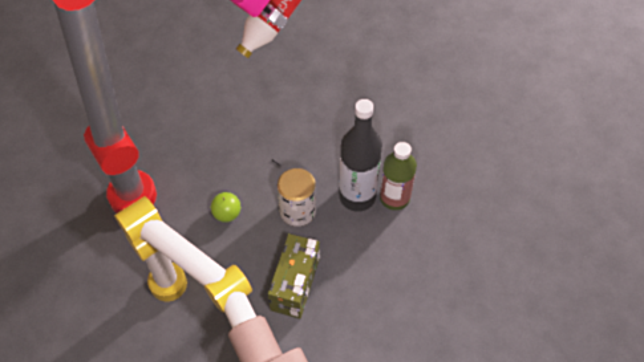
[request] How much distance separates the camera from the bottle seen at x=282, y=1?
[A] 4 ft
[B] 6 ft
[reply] A
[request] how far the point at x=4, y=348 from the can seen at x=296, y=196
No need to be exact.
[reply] 2 ft
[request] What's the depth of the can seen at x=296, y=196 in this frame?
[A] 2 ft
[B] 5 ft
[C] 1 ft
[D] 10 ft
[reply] B
